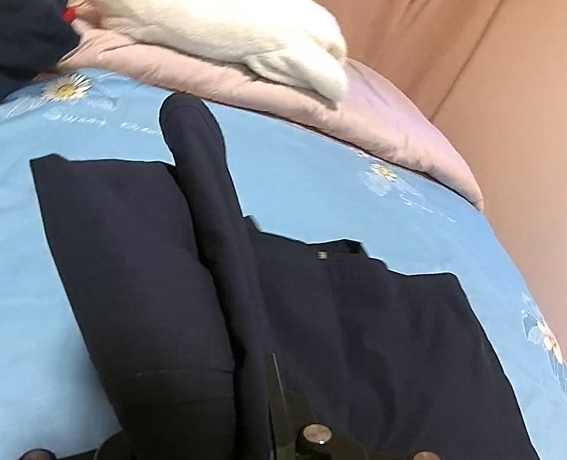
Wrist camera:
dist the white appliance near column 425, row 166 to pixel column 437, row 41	white appliance not found
